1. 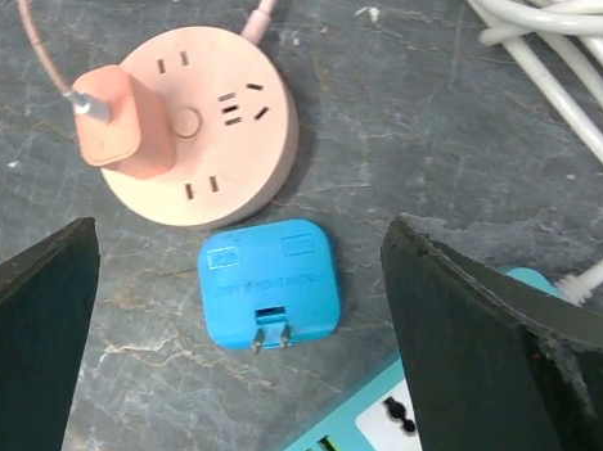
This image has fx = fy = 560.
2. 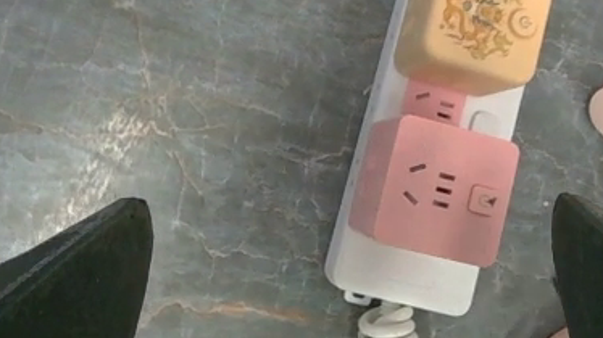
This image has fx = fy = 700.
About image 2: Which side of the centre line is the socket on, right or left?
right

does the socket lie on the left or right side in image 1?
left

